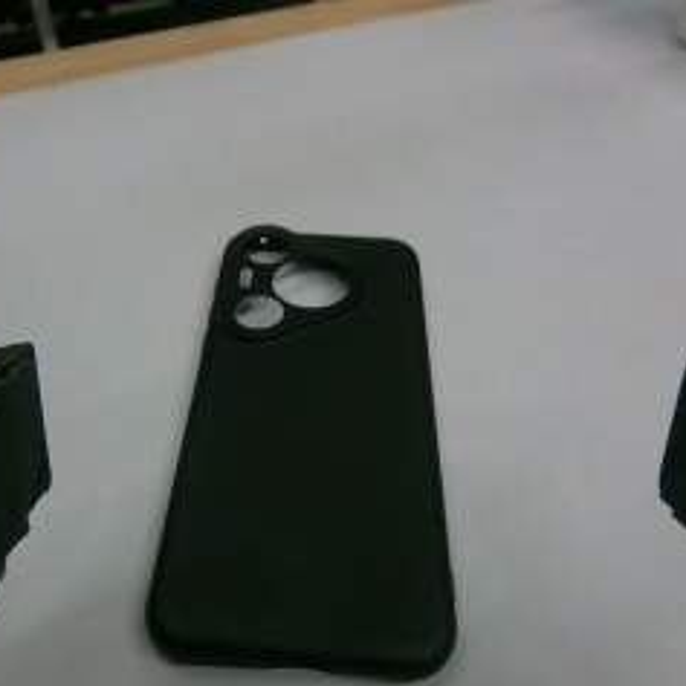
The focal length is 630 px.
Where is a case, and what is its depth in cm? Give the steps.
Pixel: (311, 464)
Opposite edges: (184, 441), (438, 460)
Apparent size = √((438 - 184)² + (460 - 441)²) = 255 px
Real size ≈ 7.5 cm
Depth = focal length · real size / apparent size = 630 · 7.5 / 255 = 18.5 cm
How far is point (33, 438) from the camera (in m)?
0.086
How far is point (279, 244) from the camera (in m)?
0.253
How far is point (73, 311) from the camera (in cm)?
23.3
